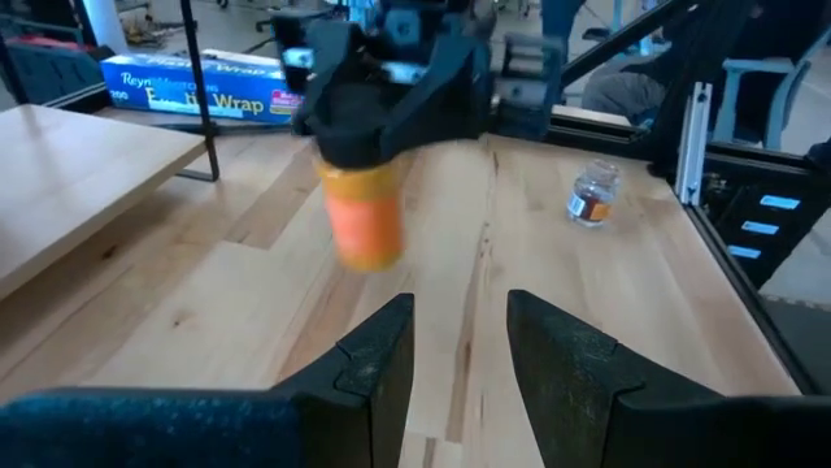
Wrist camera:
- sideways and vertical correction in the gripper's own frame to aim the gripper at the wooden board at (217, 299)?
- 15.6 centimetres left, then 9.0 centimetres down
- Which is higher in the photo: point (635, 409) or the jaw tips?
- the jaw tips
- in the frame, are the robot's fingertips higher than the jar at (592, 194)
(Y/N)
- N
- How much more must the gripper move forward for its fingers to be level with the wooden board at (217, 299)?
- 17.1 centimetres
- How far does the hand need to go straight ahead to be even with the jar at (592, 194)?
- 30.9 centimetres
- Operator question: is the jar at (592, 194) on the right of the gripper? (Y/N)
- Y
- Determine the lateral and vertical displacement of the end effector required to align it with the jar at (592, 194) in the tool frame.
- 16.1 centimetres right, then 4.7 centimetres down
